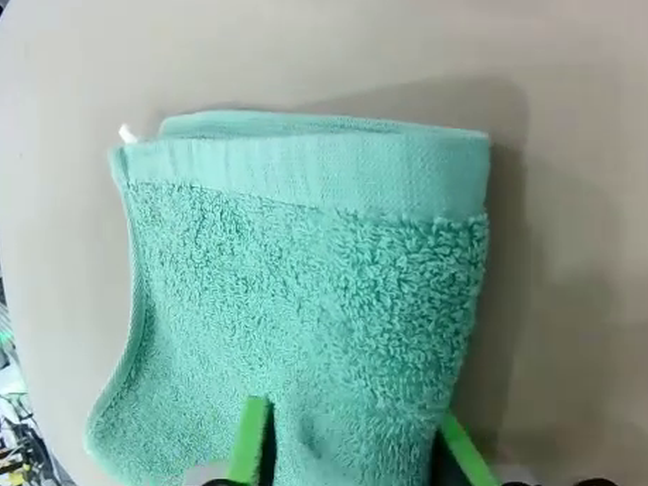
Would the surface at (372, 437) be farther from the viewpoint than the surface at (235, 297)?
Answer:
No
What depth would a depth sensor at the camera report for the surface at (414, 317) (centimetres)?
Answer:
12.3
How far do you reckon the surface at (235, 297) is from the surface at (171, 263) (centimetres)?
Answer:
4.3
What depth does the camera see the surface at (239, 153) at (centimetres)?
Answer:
15.8
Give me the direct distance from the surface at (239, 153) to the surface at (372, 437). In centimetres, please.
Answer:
9.4
